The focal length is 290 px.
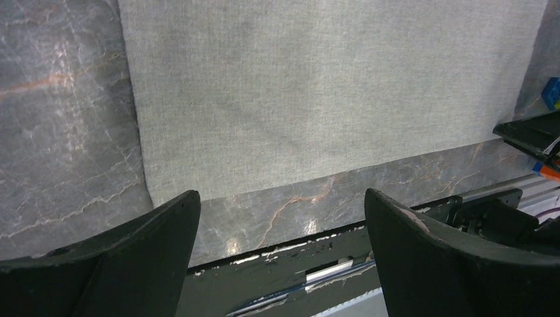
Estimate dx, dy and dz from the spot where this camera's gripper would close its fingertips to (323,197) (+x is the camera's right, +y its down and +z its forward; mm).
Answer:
(43, 21, 155)

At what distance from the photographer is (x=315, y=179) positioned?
292 millimetres

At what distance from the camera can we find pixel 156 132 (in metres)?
0.21

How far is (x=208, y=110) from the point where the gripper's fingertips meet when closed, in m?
0.11

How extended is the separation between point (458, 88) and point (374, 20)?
161 millimetres

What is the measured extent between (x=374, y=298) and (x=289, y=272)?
176mm

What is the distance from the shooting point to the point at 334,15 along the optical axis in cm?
24.1

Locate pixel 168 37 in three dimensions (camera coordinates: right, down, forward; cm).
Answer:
(-7.9, -8.2, 19.1)

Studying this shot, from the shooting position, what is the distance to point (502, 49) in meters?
0.36

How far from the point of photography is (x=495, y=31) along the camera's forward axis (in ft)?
1.13

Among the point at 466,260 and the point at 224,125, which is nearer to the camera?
the point at 466,260

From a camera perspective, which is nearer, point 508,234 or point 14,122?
point 14,122

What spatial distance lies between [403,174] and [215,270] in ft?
0.80

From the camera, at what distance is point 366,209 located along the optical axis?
14.4 cm

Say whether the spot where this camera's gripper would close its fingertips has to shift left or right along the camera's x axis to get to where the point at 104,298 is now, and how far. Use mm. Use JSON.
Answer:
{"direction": "left", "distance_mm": 43}

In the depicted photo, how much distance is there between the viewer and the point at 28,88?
0.547ft

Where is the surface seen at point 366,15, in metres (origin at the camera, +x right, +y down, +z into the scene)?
(0.074, -0.129, 0.255)

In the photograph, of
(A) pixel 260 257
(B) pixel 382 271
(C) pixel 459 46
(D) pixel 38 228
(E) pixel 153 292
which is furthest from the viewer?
(C) pixel 459 46

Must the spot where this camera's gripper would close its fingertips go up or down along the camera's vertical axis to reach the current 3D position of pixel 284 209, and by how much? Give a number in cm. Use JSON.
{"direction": "down", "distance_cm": 3.1}

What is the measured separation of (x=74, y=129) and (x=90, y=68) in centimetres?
4.1

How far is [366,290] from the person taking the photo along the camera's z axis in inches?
15.55

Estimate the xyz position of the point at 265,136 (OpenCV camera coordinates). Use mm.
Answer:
(-16, -20, 249)

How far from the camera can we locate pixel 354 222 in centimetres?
34.1

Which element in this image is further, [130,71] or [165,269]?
[130,71]

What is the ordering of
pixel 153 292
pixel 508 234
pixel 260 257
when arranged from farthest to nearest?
pixel 508 234, pixel 260 257, pixel 153 292

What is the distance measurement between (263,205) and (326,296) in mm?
171

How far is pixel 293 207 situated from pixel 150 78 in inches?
6.82
